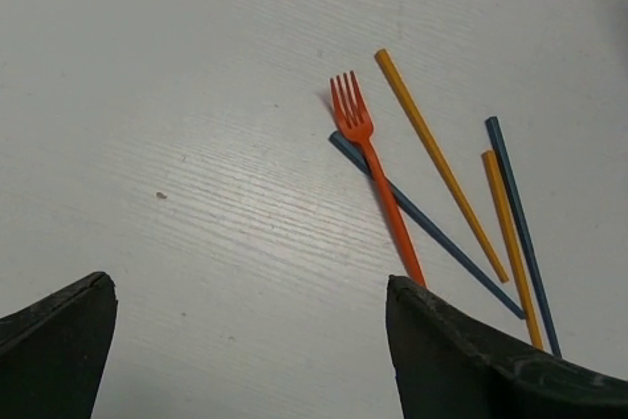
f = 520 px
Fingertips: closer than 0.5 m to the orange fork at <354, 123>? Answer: Yes
